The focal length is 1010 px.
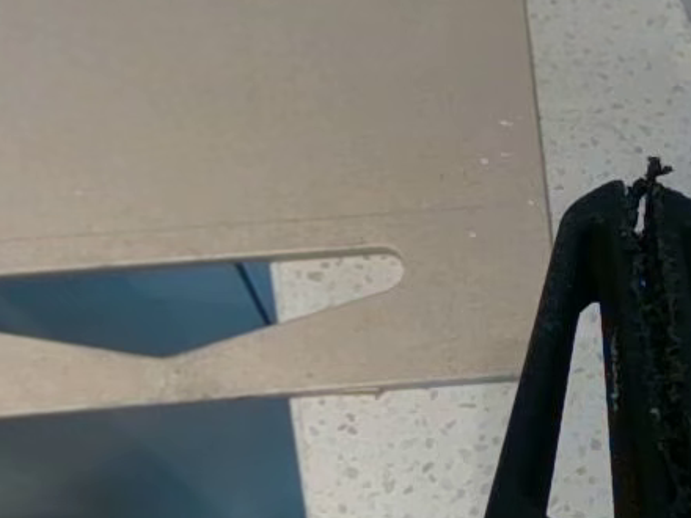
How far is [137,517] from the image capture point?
79.8cm

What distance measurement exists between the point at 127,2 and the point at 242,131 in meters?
0.07

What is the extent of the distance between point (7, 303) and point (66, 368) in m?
0.04

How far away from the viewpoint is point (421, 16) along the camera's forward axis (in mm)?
371

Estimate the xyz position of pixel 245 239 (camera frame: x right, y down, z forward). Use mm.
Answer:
(-30, -6, 335)

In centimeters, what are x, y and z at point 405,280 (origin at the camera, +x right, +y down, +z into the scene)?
(2.0, 0.7, 32.1)

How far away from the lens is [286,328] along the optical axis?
319mm

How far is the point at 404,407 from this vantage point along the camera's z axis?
304 millimetres

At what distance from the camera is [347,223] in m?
0.33

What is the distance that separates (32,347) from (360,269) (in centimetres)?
10.0

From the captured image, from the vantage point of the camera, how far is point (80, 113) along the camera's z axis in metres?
0.37

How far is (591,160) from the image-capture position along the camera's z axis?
1.104 ft

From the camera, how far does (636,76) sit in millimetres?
351

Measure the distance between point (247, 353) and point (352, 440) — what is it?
0.138 ft

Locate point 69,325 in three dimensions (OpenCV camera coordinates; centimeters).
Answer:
(-8.5, 2.1, 34.5)

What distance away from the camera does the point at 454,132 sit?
13.58 inches

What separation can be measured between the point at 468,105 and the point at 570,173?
4.4 cm
